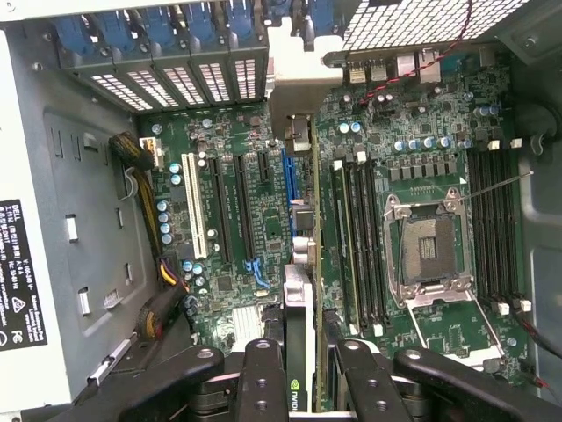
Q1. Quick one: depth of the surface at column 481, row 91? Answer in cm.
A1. About 30.4 cm.

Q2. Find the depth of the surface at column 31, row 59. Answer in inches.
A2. About 6.1 in from the camera.

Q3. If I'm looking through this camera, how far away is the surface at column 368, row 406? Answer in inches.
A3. 2.9 in.

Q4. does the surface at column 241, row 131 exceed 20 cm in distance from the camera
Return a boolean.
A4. true

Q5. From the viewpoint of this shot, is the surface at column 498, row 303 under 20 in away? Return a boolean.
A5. true

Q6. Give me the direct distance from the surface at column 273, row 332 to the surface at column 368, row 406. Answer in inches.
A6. Approximately 2.2 in.

